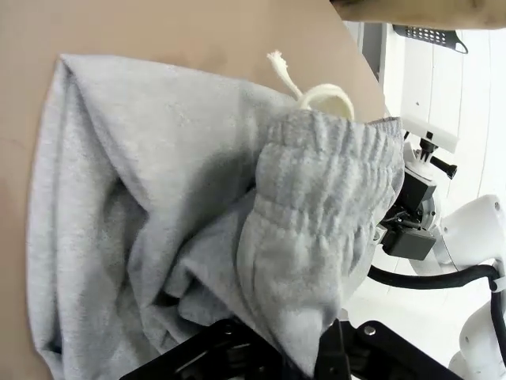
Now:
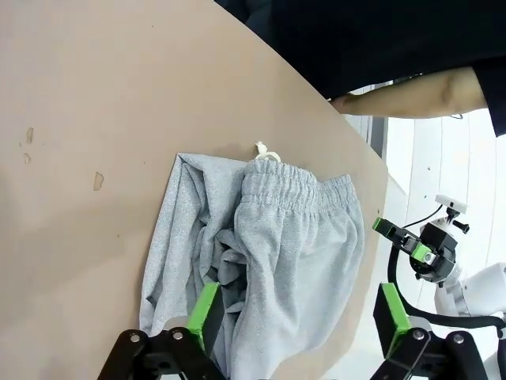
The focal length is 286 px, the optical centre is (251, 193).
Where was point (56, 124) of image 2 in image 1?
out of view
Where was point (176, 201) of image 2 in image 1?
[60, 161]
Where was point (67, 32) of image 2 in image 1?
out of view
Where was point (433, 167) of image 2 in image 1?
[422, 100]
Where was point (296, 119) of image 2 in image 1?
[290, 11]
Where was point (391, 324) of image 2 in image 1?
on the gripper
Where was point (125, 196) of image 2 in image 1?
out of view
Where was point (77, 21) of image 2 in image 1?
out of view
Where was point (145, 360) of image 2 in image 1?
on the gripper
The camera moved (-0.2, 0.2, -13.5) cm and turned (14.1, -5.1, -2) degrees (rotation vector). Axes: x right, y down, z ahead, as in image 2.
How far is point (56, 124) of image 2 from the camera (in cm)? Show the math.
Same point in image 1: out of view, so can't triangulate
Estimated depth ≈ 15.1 cm
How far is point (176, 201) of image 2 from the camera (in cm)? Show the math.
Same point in image 1: (60, 161)
Lens distortion: too large to triangulate
Estimated depth ≈ 23.5 cm
